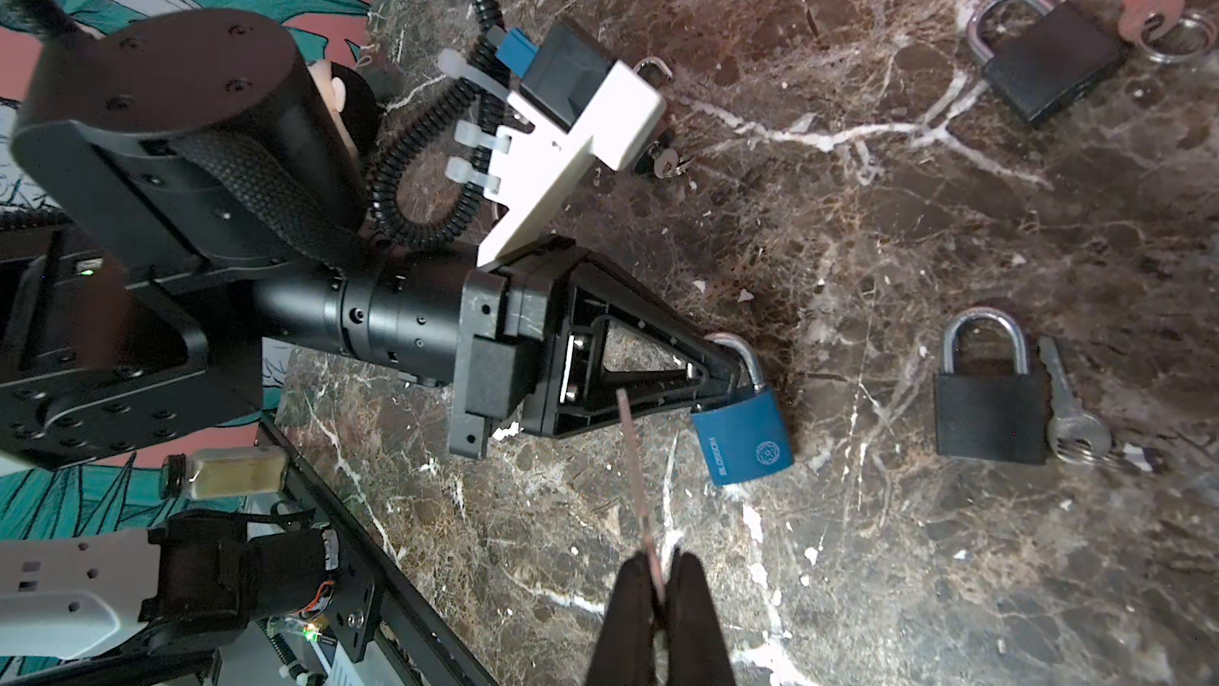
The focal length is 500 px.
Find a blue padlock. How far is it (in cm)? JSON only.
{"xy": [742, 430], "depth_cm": 21.3}
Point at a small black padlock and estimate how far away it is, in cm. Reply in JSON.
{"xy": [1064, 54], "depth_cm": 17.4}
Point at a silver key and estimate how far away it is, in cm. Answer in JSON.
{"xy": [1074, 430], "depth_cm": 16.4}
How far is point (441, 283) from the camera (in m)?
0.194
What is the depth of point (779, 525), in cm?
22.3
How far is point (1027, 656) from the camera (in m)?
0.165
